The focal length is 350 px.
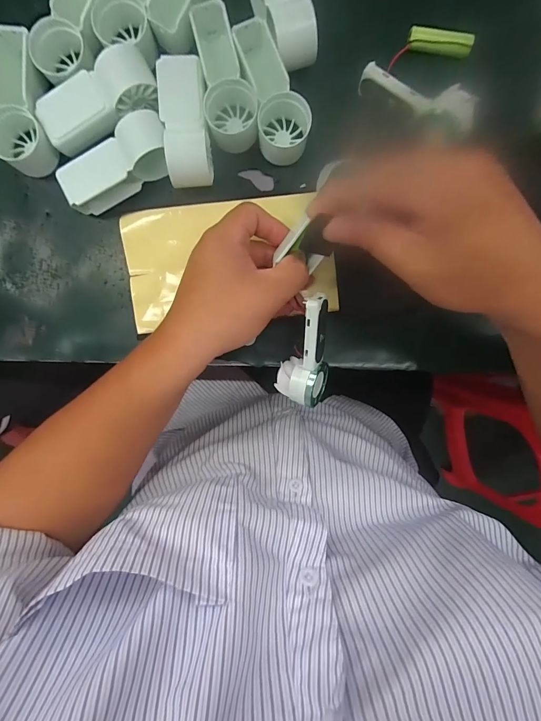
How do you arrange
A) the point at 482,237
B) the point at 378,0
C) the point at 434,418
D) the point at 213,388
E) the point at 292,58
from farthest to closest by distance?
the point at 434,418, the point at 213,388, the point at 378,0, the point at 292,58, the point at 482,237

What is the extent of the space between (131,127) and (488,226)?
253mm

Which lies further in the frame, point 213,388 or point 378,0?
point 213,388

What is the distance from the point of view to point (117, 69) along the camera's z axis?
0.847 ft

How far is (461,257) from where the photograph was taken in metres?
0.178

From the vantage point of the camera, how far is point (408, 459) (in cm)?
45.1

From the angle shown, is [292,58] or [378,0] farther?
[378,0]

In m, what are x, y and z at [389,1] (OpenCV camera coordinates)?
(0.099, -0.298, 0.291)

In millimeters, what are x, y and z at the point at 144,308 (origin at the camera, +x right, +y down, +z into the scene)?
(-107, -44, 298)

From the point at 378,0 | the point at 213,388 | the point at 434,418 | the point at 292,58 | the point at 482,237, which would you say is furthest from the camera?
the point at 434,418

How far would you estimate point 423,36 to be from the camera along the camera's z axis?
27.4cm

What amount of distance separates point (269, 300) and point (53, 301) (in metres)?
0.196

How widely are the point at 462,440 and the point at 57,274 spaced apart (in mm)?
967

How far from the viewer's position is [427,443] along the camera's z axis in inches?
40.76

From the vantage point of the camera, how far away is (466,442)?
924mm

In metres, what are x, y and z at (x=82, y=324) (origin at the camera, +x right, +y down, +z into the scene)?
(-0.163, -0.031, 0.304)

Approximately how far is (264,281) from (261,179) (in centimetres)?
11.8

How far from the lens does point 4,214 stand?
29.4cm

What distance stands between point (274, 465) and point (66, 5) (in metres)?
0.386

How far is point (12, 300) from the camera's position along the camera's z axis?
29.9 cm

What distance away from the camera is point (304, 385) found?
0.272m

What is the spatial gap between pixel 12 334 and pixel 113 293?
0.097m

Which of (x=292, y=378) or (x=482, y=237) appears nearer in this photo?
(x=482, y=237)
